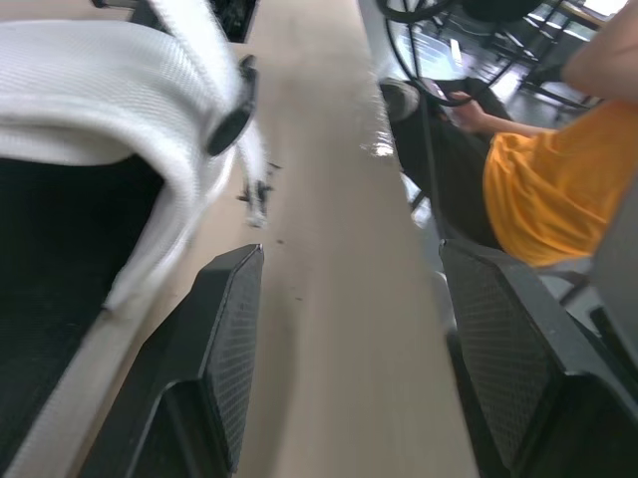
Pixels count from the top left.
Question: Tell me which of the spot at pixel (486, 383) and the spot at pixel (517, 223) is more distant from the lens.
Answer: the spot at pixel (517, 223)

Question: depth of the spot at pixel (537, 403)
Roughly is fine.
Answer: 6 centimeters

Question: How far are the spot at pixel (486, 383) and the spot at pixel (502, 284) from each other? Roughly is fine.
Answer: 2 centimeters

